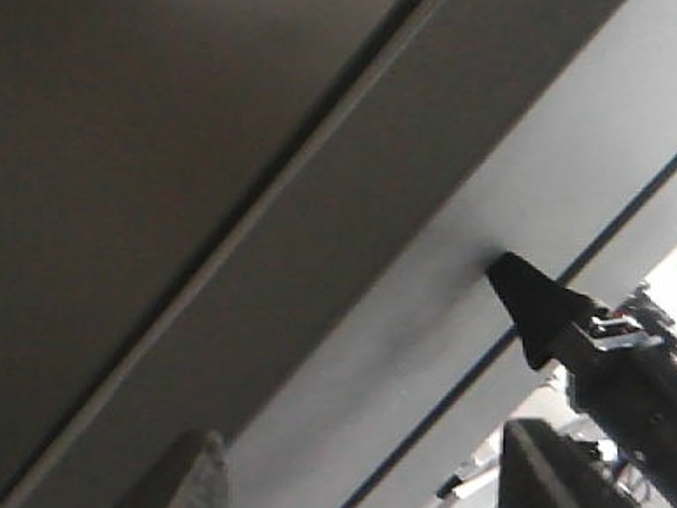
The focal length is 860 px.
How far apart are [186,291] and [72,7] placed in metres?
0.08

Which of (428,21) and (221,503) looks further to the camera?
(428,21)

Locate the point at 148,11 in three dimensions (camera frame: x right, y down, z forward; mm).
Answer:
(-45, -58, 209)

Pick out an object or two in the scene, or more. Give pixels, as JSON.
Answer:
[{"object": "fridge", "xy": [399, 254]}]

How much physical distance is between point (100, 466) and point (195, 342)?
2.08 inches

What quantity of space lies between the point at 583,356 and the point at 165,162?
35.8 centimetres

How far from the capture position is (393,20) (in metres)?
0.23

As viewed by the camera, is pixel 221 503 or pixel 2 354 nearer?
pixel 221 503

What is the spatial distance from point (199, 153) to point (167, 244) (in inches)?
1.09

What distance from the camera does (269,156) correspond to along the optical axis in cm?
23.6

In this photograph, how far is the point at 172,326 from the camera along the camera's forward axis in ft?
0.77

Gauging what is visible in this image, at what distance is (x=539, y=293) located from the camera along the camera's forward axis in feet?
1.75

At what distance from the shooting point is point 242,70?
22.4cm

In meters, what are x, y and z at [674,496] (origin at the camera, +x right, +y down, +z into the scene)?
(0.189, 0.137, 0.482)

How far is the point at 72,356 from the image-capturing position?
0.23 metres

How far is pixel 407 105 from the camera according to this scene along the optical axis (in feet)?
0.80

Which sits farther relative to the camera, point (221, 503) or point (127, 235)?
point (127, 235)

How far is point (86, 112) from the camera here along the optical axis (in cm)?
20.9
